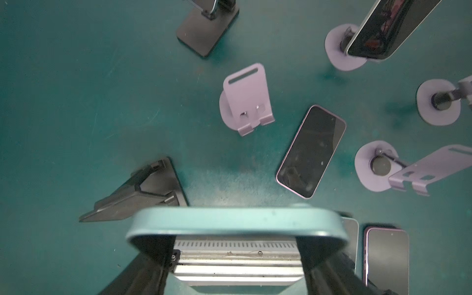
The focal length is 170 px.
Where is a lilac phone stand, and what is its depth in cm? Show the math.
Location: (244, 101)
Opposite edges: (238, 71), (250, 132)
Size in the image = √((250 - 238)² + (132 - 71)²) = 62 px
Physical size ≈ 8.4 cm
Depth = focal length × physical size / size in the image = 170 × 8.4 / 62 = 23.0 cm
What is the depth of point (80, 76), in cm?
30.4
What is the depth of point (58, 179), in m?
0.290
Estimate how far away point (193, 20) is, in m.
0.308
